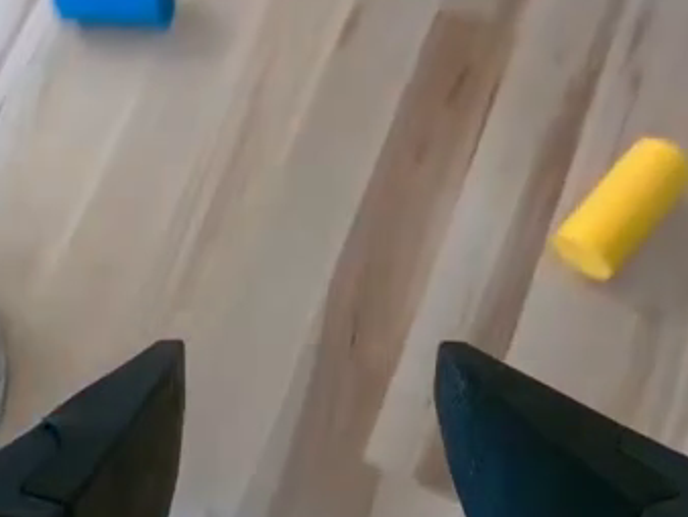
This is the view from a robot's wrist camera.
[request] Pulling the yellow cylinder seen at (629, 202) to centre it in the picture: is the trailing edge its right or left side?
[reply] right
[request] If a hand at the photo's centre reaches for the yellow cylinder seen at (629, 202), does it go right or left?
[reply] right
